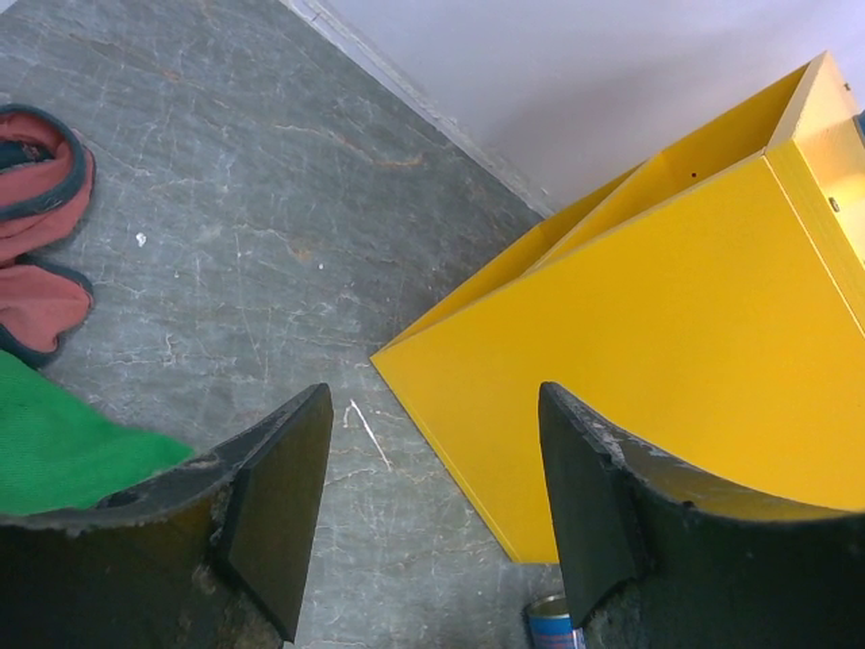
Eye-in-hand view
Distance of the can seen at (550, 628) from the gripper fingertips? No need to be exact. The separation between the fingertips and the can seen at (550, 628) measures 401 mm.
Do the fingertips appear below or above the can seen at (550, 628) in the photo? In the photo, the fingertips are above the can seen at (550, 628).
